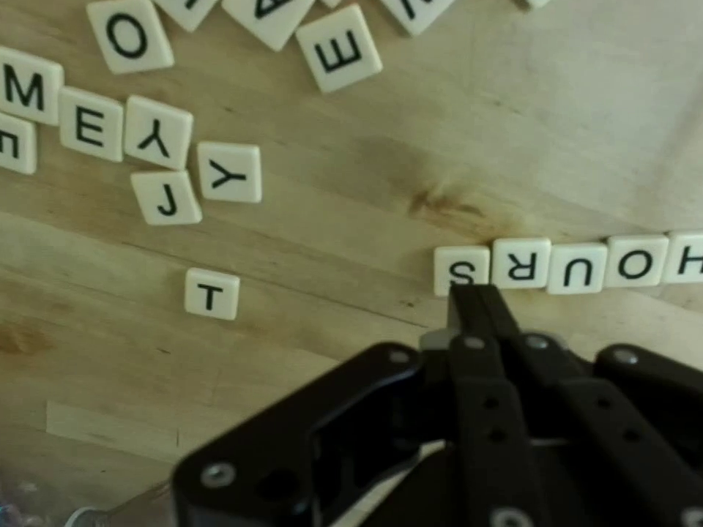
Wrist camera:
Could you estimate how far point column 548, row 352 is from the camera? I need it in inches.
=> About 4.8 inches from the camera.
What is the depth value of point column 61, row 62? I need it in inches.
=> Somewhere near 6.3 inches.
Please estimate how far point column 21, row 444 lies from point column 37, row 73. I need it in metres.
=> About 0.187 metres.
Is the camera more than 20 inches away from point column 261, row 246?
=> No.
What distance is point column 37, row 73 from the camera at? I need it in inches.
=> Looks like 6.2 inches.
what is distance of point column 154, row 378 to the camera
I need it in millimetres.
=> It's 229 millimetres away.
